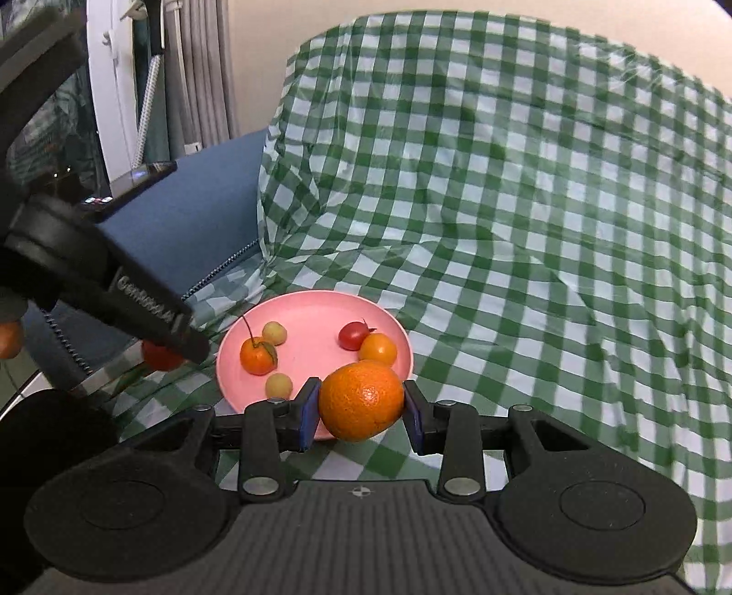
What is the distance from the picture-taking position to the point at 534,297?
0.431 m

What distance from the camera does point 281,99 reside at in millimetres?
579

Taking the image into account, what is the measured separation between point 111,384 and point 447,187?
1.854 ft

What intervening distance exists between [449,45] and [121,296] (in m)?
0.667

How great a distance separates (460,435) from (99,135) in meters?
1.223

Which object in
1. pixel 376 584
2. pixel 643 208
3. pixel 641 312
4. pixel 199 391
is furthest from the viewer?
pixel 643 208

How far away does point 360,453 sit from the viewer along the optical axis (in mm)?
278

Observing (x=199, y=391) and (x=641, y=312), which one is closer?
(x=199, y=391)

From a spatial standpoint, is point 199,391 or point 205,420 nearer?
point 205,420

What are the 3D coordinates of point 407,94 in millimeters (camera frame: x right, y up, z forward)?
(85, 395, 548)

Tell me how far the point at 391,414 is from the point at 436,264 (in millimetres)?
404

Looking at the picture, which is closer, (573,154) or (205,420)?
(205,420)

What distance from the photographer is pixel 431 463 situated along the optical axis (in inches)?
10.54

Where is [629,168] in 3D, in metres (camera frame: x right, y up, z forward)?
(0.480, 0.247, 0.436)

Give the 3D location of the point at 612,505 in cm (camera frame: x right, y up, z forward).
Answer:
(4.5, -3.6, 4.1)

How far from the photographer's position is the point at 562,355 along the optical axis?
1.177 feet

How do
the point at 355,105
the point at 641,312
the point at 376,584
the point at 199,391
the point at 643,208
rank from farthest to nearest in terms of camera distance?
the point at 355,105
the point at 643,208
the point at 641,312
the point at 199,391
the point at 376,584

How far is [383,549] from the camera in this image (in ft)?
0.137

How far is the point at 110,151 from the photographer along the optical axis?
79.2 centimetres

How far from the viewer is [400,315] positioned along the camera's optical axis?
0.417m

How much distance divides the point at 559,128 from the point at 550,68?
0.393 ft

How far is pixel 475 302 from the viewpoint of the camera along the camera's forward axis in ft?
1.421

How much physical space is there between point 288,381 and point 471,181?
0.446m
